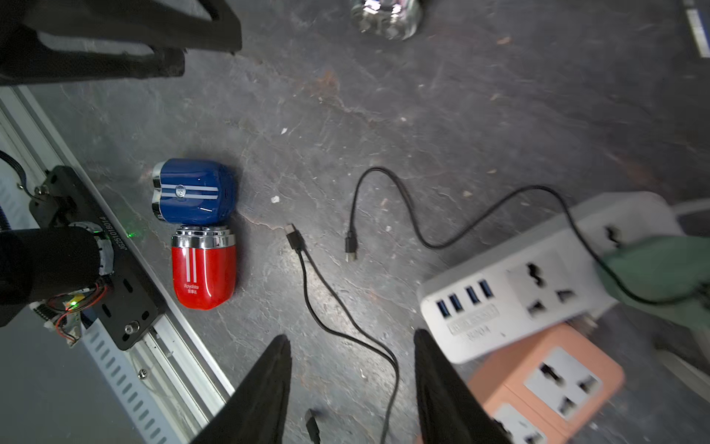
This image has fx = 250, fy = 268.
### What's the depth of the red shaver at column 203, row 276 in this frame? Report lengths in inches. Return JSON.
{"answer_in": 8.4}

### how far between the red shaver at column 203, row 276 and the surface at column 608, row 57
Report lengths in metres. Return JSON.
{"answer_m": 0.348}

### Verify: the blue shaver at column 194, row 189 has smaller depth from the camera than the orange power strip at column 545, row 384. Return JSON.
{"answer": false}

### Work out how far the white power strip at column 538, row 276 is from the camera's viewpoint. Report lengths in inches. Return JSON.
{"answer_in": 6.4}

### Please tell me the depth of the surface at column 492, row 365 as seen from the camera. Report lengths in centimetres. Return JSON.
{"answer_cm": 18.6}

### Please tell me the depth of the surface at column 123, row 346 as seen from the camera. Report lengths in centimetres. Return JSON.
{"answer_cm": 25.9}

